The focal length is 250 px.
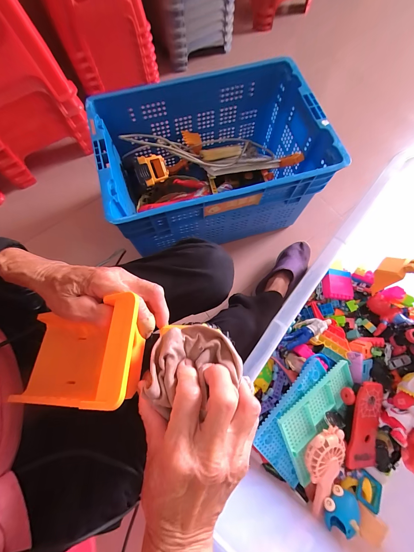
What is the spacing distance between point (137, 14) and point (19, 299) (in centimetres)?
87.7

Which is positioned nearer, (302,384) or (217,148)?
(302,384)

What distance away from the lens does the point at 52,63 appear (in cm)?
68.7

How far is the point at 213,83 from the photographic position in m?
0.676

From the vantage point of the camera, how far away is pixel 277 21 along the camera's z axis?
1.207 metres

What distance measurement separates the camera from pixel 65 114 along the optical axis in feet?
2.578

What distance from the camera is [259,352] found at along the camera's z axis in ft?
1.101

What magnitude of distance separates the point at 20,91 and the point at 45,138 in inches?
5.26

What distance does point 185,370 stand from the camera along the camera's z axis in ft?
0.727

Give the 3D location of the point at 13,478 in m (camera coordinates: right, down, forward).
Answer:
(-0.192, 0.201, 0.245)

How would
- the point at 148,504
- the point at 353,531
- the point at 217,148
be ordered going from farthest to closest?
the point at 217,148, the point at 353,531, the point at 148,504

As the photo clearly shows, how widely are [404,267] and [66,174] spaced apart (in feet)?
3.731

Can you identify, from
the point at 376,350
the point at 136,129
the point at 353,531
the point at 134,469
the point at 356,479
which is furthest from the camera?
the point at 136,129

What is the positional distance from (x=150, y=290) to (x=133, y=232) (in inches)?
14.75

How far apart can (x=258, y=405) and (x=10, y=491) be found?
25.8 cm

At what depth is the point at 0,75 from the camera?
0.637m

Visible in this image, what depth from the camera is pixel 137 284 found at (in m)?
0.269

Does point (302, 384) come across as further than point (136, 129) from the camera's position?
No

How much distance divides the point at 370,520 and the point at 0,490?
2.325ft

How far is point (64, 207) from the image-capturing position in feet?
3.026

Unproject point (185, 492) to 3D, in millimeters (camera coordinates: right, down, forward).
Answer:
(-15, 155, 177)

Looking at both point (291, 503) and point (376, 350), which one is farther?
point (376, 350)

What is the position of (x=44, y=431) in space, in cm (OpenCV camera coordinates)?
(-19.2, 18.4, 29.2)
